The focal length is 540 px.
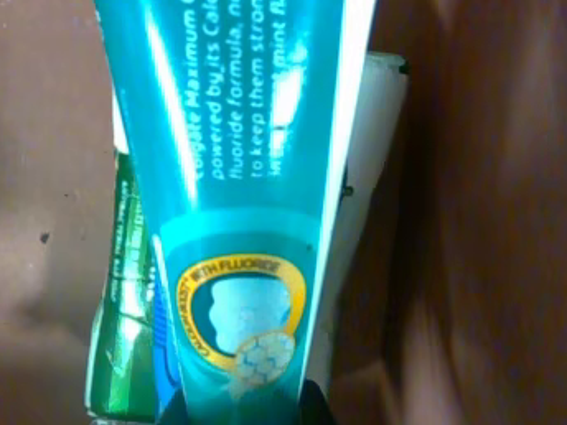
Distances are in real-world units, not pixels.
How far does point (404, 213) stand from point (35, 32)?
0.325ft

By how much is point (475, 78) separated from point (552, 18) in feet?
0.082

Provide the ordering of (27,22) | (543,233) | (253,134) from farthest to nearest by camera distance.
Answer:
(27,22) → (543,233) → (253,134)

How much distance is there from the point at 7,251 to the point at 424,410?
0.109 m

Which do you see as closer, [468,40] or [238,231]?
[238,231]

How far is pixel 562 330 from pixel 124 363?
0.273ft

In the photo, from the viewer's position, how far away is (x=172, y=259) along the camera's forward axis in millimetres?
63

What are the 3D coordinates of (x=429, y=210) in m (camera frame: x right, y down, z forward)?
(0.032, -0.001, 0.122)

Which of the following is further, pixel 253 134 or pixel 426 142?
pixel 426 142

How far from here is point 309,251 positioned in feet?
0.208

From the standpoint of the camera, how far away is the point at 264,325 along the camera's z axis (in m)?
0.067

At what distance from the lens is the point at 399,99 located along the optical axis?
10.8 cm

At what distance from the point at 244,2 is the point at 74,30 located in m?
0.087

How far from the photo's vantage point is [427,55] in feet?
0.412

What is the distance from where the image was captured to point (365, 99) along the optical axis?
0.103 meters

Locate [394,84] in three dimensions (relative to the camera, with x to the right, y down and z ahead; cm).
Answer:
(2.1, -2.4, 10.5)

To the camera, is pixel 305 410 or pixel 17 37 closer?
pixel 305 410

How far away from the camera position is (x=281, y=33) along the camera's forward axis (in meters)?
0.052

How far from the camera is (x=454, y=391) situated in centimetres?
10.7

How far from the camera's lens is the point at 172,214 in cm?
6.0

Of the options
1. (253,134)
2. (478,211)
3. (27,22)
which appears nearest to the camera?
(253,134)

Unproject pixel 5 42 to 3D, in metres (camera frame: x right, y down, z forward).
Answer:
(-0.065, -0.040, 0.119)

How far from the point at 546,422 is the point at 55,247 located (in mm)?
112
